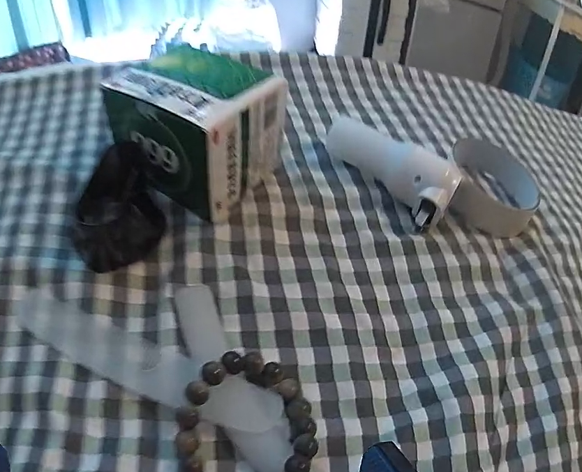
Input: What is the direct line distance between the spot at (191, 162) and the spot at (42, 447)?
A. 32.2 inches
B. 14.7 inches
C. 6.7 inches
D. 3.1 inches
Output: C
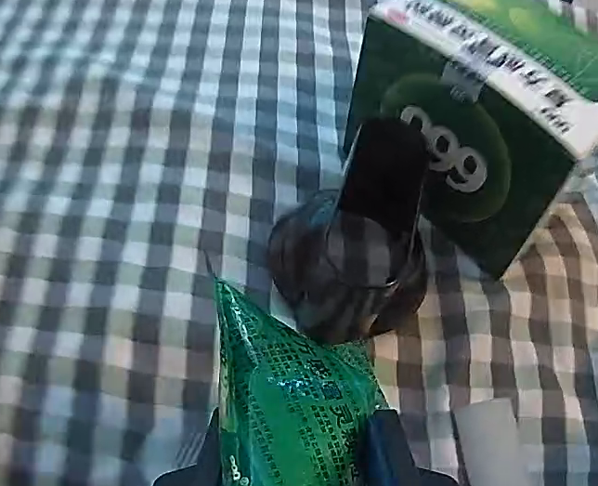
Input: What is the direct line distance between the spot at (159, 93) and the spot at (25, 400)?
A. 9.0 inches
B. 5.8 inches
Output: B
